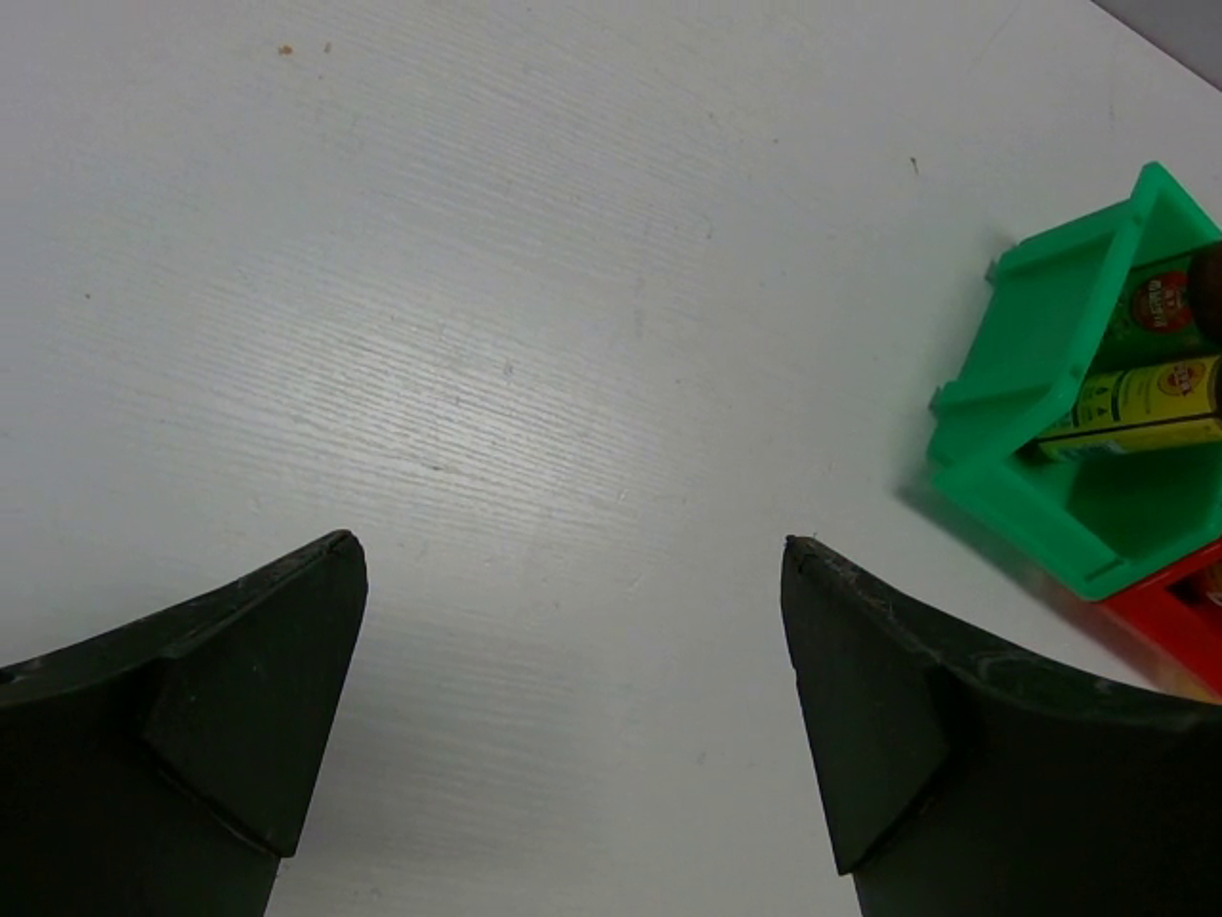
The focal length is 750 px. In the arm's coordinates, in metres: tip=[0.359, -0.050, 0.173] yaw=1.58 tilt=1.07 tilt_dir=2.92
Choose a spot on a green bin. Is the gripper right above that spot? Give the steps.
Green bin: pixel (1100, 524)
Going straight down, the gripper lands at: (428, 560)
Error right in the picture ≈ 0.352 m
Error up in the picture ≈ 0.022 m
Picture right, in the arm's axes = (cos(yaw), sin(yaw)) = (cos(1.58), sin(1.58)) = (-0.009, 1.000)
Picture up, in the arm's axes = (-sin(yaw), cos(yaw)) = (-1.000, -0.009)
Move = error right · picture right + error up · picture up = 0.352 · (-0.009, 1.000) + 0.022 · (-1.000, -0.009) = (-0.025, 0.352) m
New position = tip + move = (0.359, -0.050) + (-0.025, 0.352) = (0.334, 0.302) m
Distance to move = √((-0.025)² + 0.352²) = 0.353 m
Lined up (within 0.02 m)? 0.353 ≥ 0.02, so no
